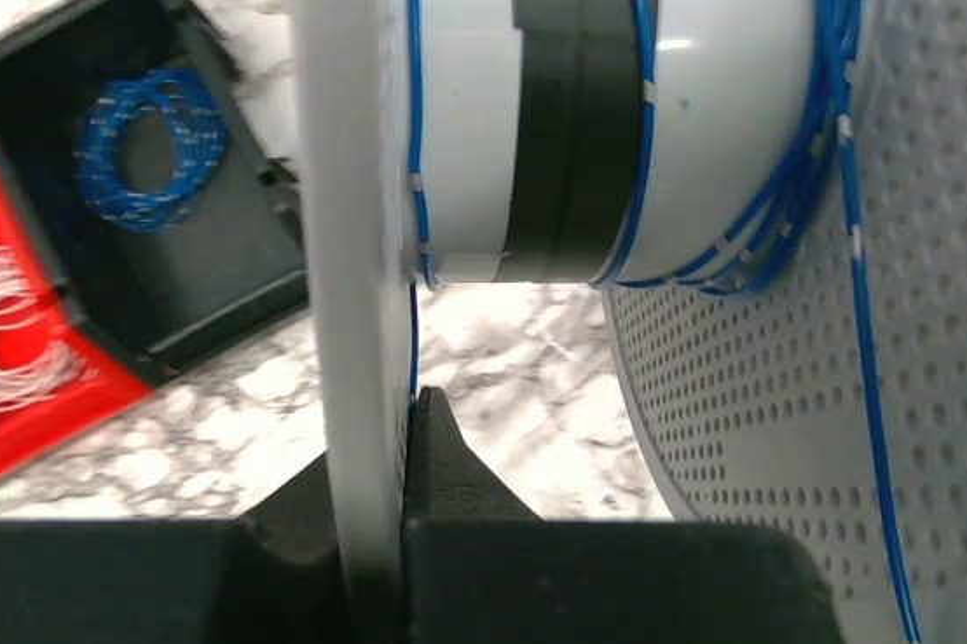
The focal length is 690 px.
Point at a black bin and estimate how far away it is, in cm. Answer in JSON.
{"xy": [168, 297], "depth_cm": 39.4}
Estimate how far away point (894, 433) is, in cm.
8.3
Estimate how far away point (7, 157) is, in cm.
32.5
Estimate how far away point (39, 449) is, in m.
0.37
